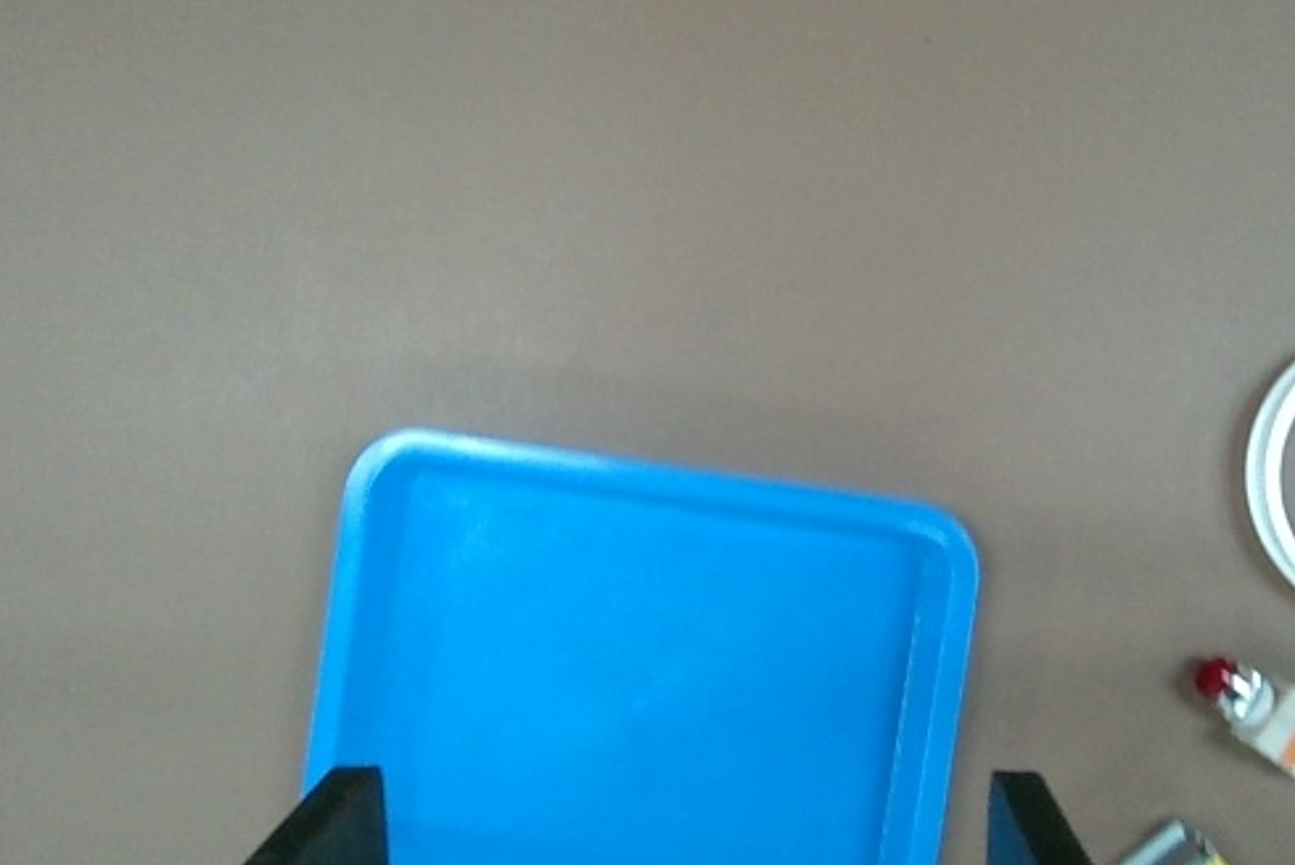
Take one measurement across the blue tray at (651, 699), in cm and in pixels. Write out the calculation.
Physical size ≈ 33.2 cm
Edges: (321, 670), (949, 764)
Size in the image = sqrt((949 - 321)^2 + (764 - 670)^2) = 635 px
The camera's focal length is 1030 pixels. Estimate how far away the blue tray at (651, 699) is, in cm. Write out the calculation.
Distance from the camera = focal length * physical size / size in the image = 1030 * 33.2 / 635 = 53.9 cm
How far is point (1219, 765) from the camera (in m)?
0.56
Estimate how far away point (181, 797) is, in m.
0.56
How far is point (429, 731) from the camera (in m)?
0.56
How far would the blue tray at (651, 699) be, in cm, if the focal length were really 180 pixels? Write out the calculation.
Distance from the camera = focal length * physical size / size in the image = 180 * 33.2 / 635 = 9.4 cm
